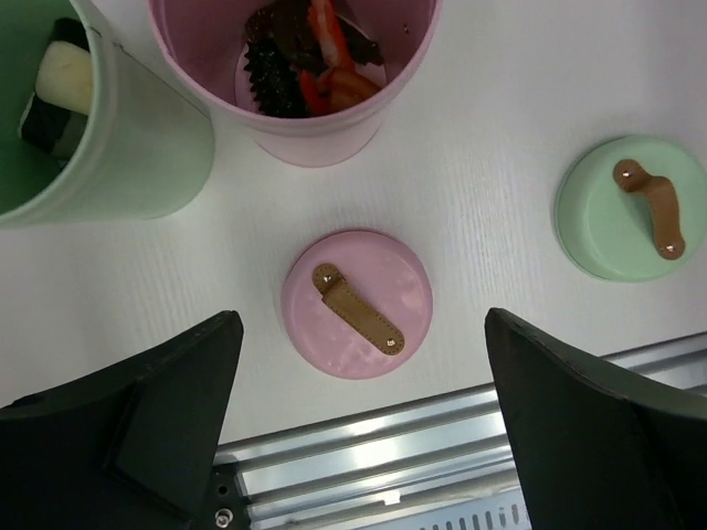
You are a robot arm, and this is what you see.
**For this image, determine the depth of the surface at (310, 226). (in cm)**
31.0 centimeters

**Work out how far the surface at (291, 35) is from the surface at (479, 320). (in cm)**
23.5 centimeters

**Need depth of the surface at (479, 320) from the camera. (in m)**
0.329 meters

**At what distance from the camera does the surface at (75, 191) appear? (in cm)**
16.8 centimeters

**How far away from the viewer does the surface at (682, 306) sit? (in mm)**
338 millimeters

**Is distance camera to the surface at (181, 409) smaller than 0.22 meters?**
yes

